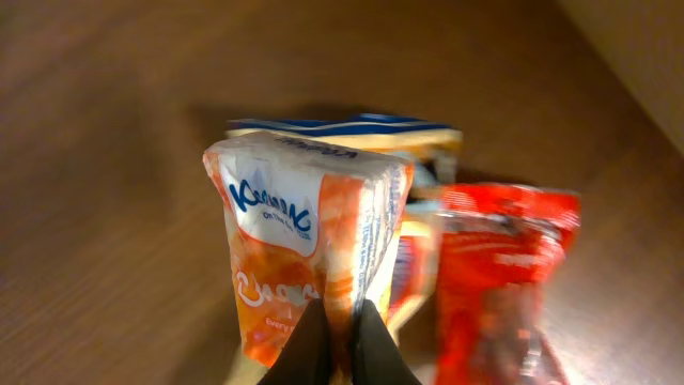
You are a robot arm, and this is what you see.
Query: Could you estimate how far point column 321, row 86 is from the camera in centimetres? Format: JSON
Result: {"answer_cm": 26}
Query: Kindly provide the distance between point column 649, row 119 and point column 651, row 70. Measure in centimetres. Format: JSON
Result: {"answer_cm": 4}
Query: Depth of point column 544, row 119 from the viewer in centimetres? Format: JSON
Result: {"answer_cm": 28}
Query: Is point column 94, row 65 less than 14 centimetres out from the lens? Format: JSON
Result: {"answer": false}
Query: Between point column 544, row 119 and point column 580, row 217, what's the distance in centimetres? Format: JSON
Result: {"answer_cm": 8}
